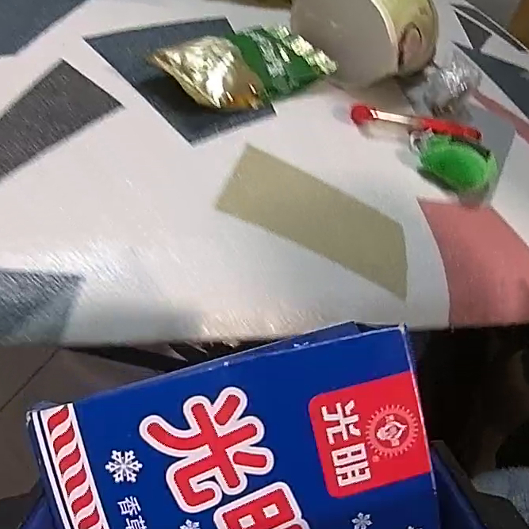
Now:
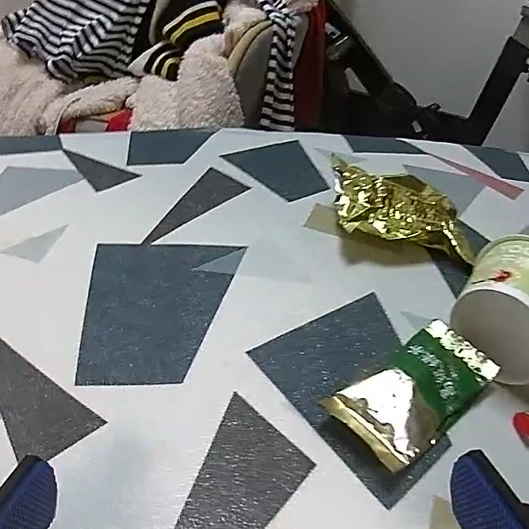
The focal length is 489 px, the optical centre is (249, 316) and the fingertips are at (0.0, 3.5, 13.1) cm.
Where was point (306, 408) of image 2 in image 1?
[131, 75]
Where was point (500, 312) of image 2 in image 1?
[338, 7]
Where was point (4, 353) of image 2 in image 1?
out of view
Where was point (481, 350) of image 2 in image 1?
[320, 51]
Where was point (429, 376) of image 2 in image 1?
[255, 49]
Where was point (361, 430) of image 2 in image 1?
[172, 73]
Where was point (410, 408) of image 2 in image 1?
[228, 66]
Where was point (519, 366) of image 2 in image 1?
[360, 67]
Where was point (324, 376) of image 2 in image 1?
[152, 50]
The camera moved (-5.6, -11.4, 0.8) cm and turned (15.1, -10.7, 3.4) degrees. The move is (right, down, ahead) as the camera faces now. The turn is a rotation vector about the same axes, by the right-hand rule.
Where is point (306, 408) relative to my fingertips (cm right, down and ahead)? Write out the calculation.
Same point in image 1: (131, 75)
Lens distortion: too large to triangulate
Depth ≈ 26.7 cm
Right of the camera = (x − centre x) × depth / focal length = (306 − 249) × 26.7 / 489 = 3.1 cm
Down from the camera = (y − centre y) × depth / focal length = (408 − 316) × 26.7 / 489 = 5.0 cm
From the fingertips = (right, down, depth) − fingertips = (3.1, 5.0, 26.7) − (0.0, 3.5, 13.1) = (3.1, 1.5, 13.6) cm
Between the fingers? no
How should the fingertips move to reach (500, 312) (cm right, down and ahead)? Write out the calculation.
Same point in image 1: (338, 7)
Lens distortion: too large to triangulate
Depth ≈ 25.5 cm
Right of the camera ≈ 14.4 cm
Down from the camera ≈ -0.2 cm
From the fingertips = (right, down, depth) − fingertips = (14.4, -0.2, 25.5) − (0.0, 3.5, 13.1) = (14.4, -3.7, 12.4) cm
Between the fingers? no
